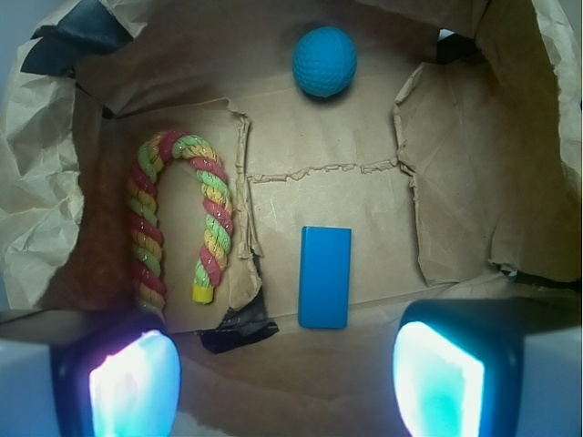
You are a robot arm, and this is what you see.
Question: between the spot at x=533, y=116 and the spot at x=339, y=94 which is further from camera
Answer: the spot at x=339, y=94

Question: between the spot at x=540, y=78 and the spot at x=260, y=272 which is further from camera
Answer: the spot at x=260, y=272

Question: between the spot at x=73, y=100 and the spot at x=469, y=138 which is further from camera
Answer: the spot at x=469, y=138

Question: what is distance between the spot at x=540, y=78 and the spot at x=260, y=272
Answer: roughly 7.1 in

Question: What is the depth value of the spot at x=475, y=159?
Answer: It's 7.7 in away.

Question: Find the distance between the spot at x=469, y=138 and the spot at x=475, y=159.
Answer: approx 0.6 in

